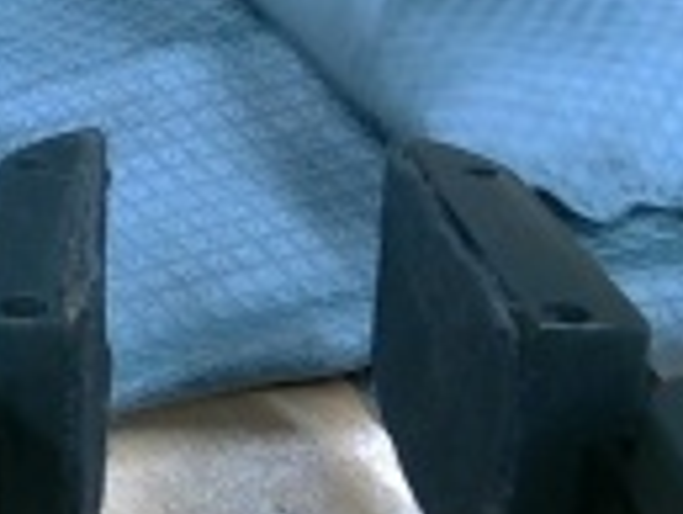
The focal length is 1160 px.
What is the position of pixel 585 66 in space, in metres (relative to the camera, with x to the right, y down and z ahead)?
(0.024, -0.020, 0.123)

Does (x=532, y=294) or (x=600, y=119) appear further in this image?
(x=600, y=119)

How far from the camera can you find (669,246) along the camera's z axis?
112 millimetres

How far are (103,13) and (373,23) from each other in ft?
0.128

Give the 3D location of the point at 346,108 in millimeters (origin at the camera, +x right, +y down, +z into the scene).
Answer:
(0, -17, 131)

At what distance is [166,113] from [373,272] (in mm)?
32

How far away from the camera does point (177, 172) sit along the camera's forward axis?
0.128m

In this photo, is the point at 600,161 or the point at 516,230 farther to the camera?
the point at 600,161

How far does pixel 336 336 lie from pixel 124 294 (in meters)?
0.023

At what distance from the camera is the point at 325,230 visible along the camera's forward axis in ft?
0.407

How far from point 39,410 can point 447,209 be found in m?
0.034

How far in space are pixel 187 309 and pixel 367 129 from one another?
29 millimetres

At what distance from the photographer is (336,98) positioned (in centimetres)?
13.2

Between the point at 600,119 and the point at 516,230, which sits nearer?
the point at 516,230

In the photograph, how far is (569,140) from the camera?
4.64 inches

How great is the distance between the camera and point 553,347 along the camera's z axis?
0.072 meters

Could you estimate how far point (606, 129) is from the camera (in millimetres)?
118

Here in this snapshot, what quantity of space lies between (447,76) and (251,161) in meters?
0.024

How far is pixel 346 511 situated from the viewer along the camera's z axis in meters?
0.120

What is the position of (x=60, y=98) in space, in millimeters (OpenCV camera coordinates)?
(-33, -19, 132)

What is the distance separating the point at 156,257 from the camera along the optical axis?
12.5cm
